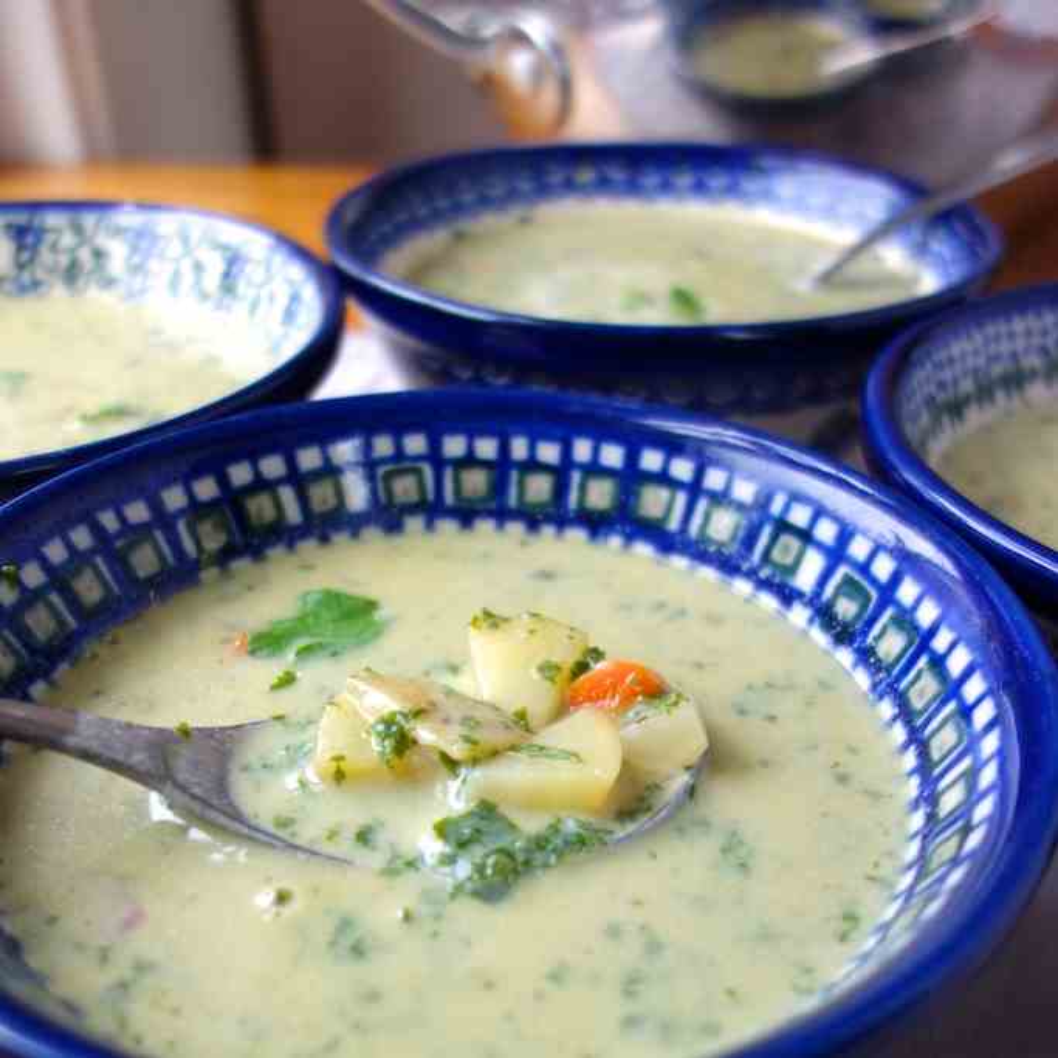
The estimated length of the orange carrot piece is 1.5 cm.
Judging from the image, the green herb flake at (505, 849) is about 2.6 cm long.
